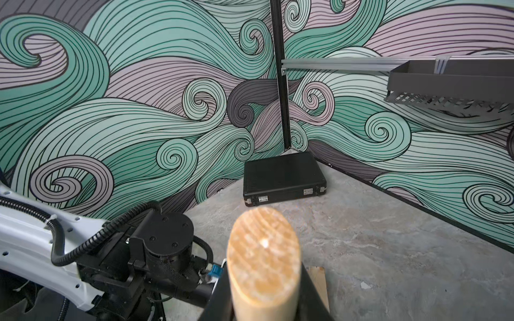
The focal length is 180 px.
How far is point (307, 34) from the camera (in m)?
0.664
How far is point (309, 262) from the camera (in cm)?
48.5
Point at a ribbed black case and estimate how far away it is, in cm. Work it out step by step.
Pixel: (284, 177)
Edge pixels: (243, 184), (321, 171)
Size in pixels = √((321 - 243)² + (184 - 171)²) = 79 px
Physical size ≈ 29.8 cm
Depth = focal length · physical size / size in pixels = 180 · 29.8 / 79 = 67.9 cm
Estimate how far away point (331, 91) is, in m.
0.693
